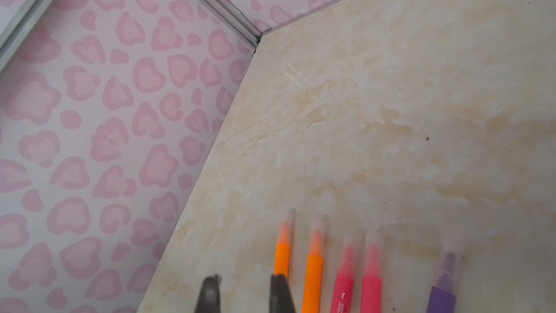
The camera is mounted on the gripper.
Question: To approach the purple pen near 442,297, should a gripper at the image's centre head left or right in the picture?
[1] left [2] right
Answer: [2]

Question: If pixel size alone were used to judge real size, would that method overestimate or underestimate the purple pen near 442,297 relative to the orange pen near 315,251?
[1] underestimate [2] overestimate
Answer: [2]

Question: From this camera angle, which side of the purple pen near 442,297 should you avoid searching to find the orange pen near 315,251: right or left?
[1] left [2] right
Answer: [2]

